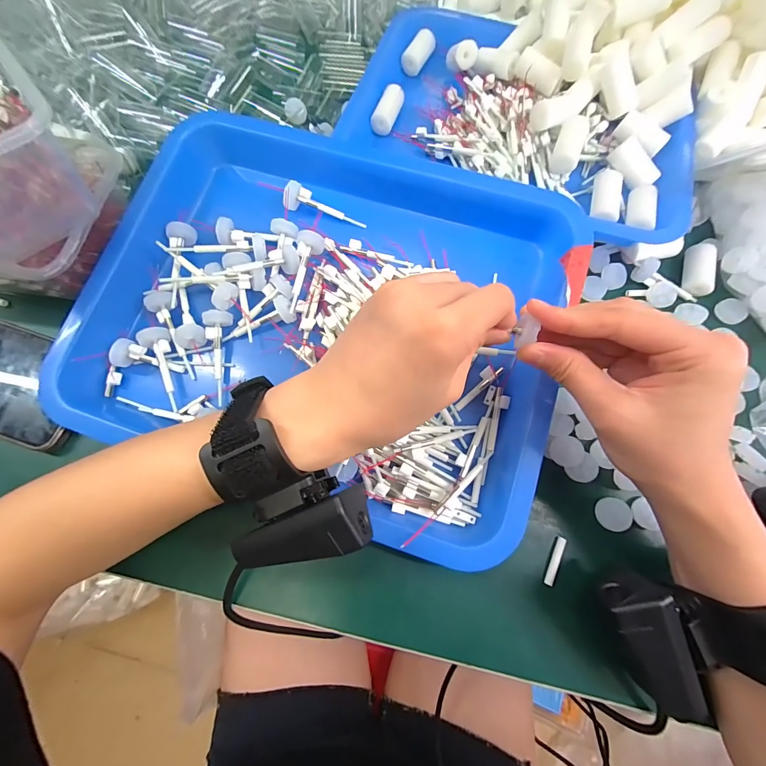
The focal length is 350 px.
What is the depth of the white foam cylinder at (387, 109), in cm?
31.2
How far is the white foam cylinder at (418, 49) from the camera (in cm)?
33.9
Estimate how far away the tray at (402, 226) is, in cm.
26.0
